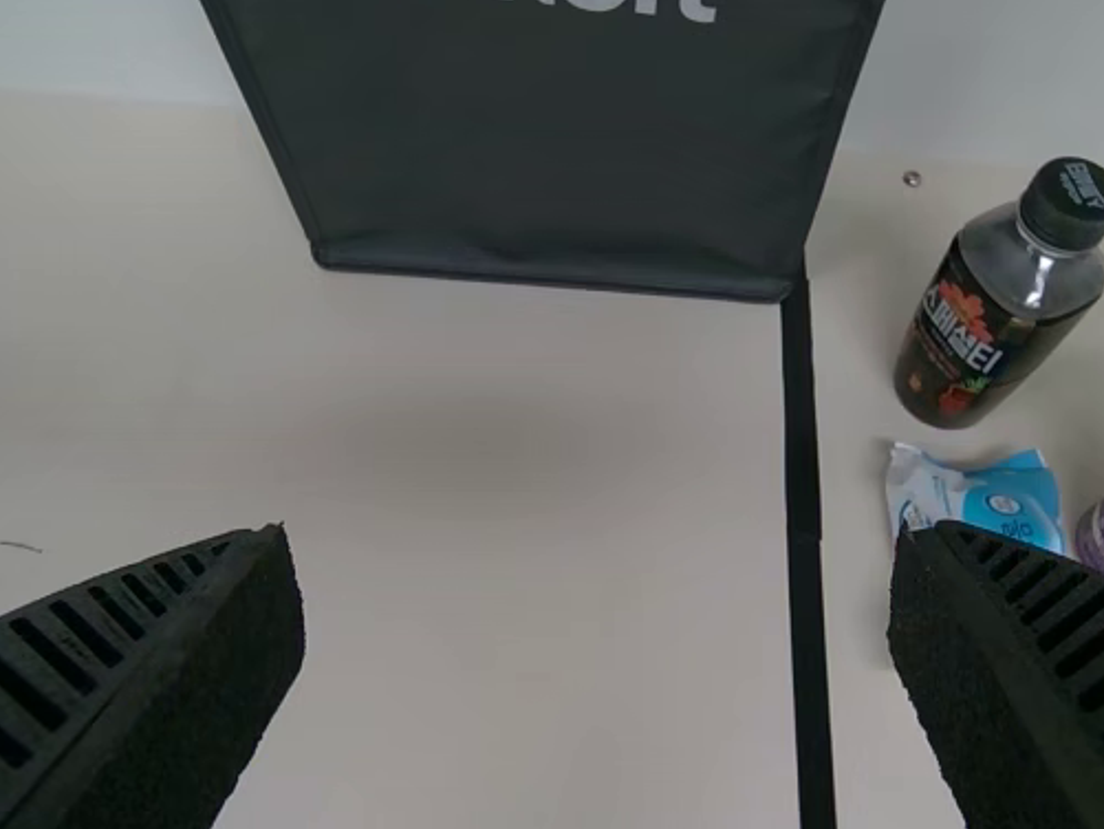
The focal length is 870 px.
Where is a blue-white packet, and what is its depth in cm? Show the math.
Pixel: (1005, 494)
Opposite edges: (885, 493), (1059, 502)
Size in pixels = sqrt((1059 - 885)^2 + (502 - 493)^2) = 174 px
True size ≈ 8.7 cm
Distance from the camera = focal length * true size / size in pixels = 870 * 8.7 / 174 = 43.5 cm
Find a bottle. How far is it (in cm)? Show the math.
Pixel: (1021, 272)
Opposite edges: (952, 240), (1061, 339)
Size in pixels = sqrt((1061 - 952)^2 + (339 - 240)^2) = 147 px
True size ≈ 7.2 cm
Distance from the camera = focal length * true size / size in pixels = 870 * 7.2 / 147 = 42.6 cm
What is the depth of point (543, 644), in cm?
43.5
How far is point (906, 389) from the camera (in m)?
0.502
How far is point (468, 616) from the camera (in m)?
0.438
